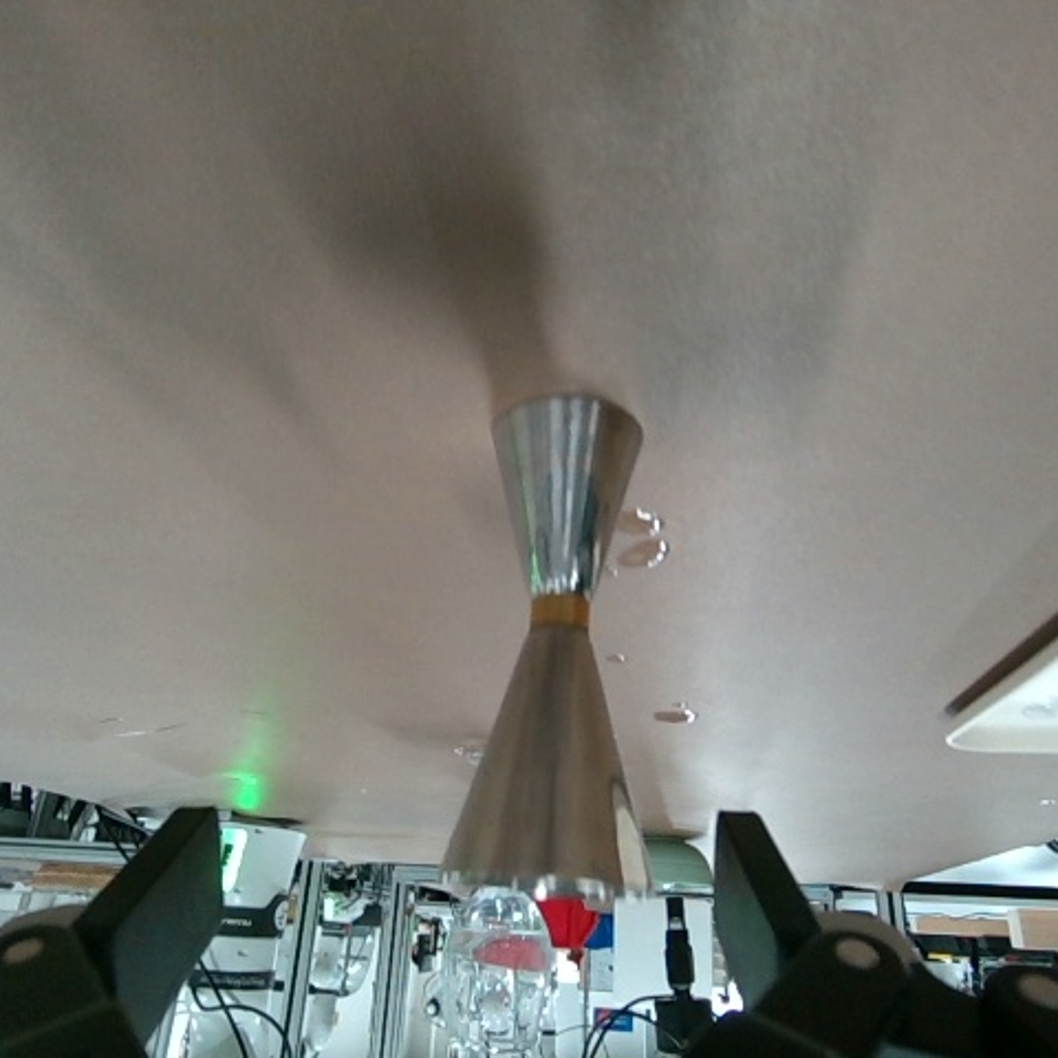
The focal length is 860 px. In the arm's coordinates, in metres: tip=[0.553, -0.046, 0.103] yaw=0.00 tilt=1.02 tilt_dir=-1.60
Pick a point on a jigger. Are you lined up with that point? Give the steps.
Jigger: pixel (558, 642)
Where the gripper would land, going straight down: (493, 391)
Offset right in the image ≈ 0.017 m
Offset up in the image ≈ -0.016 m
Image right, in the arm's axes = (cos(yaw), sin(yaw)) = (cos(0.00), sin(0.00)) = (1.000, 0.000)
Image up, in the arm's axes = (-sin(yaw), cos(yaw)) = (0.000, 1.000)
Move = offset right · image right + offset up · image up = 0.017 · (1.000, 0.000) + (-0.016) · (0.000, 1.000) = (0.017, -0.016) m
Target = tip + move = (0.553, -0.046) + (0.017, -0.016) = (0.570, -0.062) m
Length of the move = √(0.017² + (-0.016)²) = 0.023 m
Lined up (within 0.02 m)? 0.023 ≥ 0.02, so no
